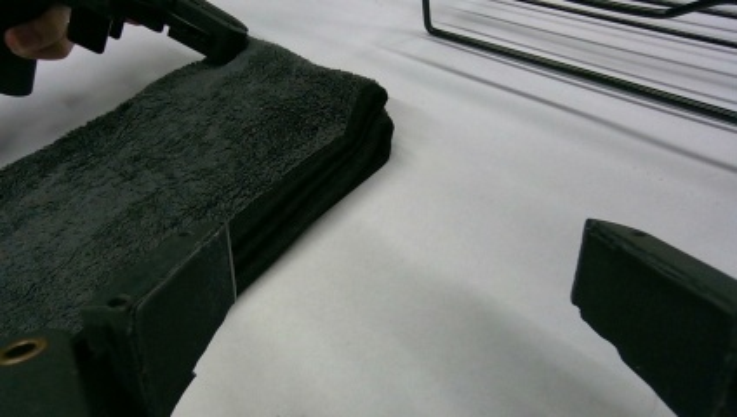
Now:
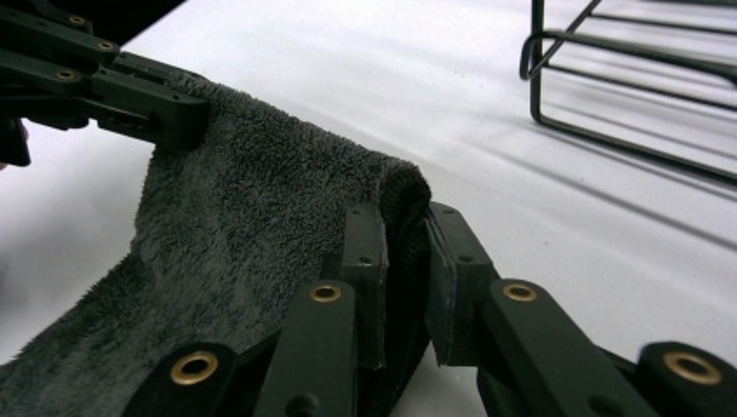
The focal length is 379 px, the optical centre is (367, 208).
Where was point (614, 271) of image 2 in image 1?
[463, 114]
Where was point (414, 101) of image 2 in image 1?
[342, 21]
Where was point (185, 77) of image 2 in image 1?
moved
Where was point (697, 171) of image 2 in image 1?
[524, 59]
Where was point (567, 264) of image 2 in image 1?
[434, 112]
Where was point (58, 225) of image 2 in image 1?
[16, 112]
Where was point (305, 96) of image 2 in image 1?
[253, 18]
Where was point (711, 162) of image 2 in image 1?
[533, 55]
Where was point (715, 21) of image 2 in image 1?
out of view
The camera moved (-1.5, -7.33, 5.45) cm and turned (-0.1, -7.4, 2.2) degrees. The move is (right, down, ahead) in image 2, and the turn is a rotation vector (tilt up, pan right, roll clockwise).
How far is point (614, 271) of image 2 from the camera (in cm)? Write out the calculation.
Same point in image 1: (463, 114)
Lens distortion: small
With the camera's turn undone = (463, 114) rotated by (0.1, 7.4, -2.2) degrees = (513, 105)
Shift in y = 105 - 271 = -166 px
Pixels from centre = 105 - 208 = -103 px
Depth = (focal length × move down - pixels from centre × move ahead) / shift = (379 × (-7.33) - (-103) × 5.45) / (-166) = (-2778.07 - (-561.35)) / (-166) = -2216.72 / (-166) = 13.4 cm
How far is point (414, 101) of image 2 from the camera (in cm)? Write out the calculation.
Same point in image 1: (342, 21)
Lens distortion: small
With the camera's turn undone = (342, 21) rotated by (0.1, 7.4, -2.2) degrees = (384, 21)
Shift in y = 21 - 101 = -80 px
Pixels from centre = 21 - 208 = -187 px
Depth = (focal length × move down - pixels from centre × move ahead) / shift = (379 × (-7.33) - (-187) × 5.45) / (-80) = (-2778.07 - (-1019.15)) / (-80) = -1758.92 / (-80) = 22.0 cm
